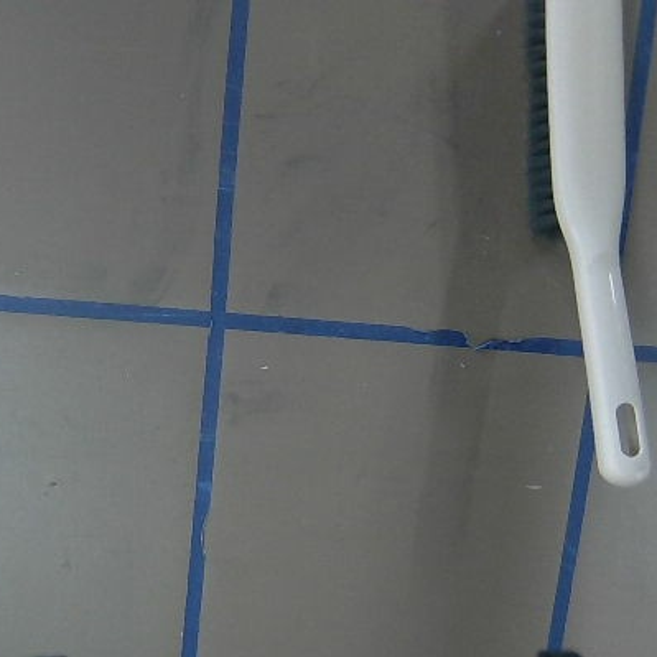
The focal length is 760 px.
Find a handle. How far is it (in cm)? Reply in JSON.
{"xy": [621, 437], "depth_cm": 39.7}
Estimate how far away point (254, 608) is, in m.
0.491
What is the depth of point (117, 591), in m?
0.487
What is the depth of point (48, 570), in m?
0.483
